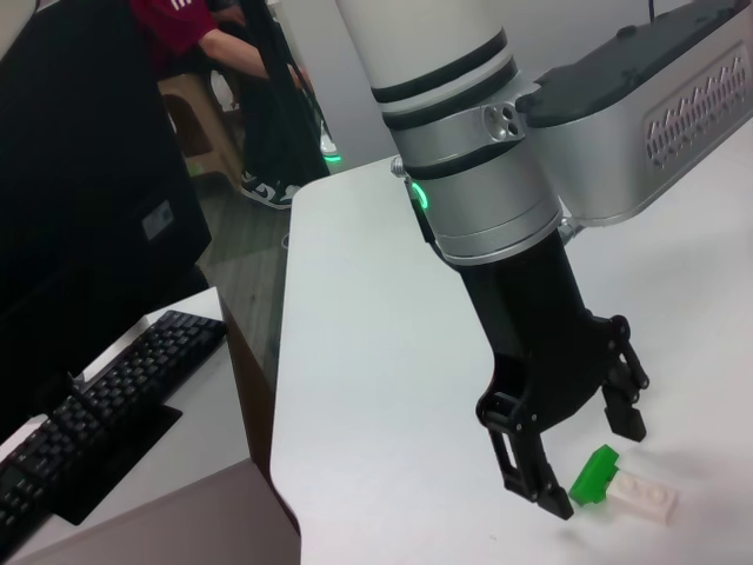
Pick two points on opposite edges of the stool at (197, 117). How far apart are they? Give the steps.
Real size ≈ 34.1 cm
Endpoints: (182, 74), (217, 171)
Size in pixels = √((217 - 182)² + (171 - 74)²) = 103 px
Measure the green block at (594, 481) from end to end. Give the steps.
Real size ≈ 3.4 cm
Endpoints: (581, 504), (613, 450)
Size in pixels = √((613 - 581)² + (504 - 450)²) = 63 px
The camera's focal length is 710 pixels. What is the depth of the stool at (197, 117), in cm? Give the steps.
Distance from the camera = focal length · real size / size in pixels = 710 · 34.1 / 103 = 235.1 cm
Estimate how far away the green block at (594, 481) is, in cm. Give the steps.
Distance from the camera = focal length · real size / size in pixels = 710 · 3.4 / 63 = 38.3 cm
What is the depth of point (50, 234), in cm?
71.7
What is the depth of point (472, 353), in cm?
49.0
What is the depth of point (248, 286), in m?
1.99
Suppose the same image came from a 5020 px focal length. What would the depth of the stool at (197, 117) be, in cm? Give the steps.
Distance from the camera = focal length · real size / size in pixels = 5020 · 34.1 / 103 = 1662.0 cm
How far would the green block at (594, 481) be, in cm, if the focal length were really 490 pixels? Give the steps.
Distance from the camera = focal length · real size / size in pixels = 490 · 3.4 / 63 = 26.4 cm
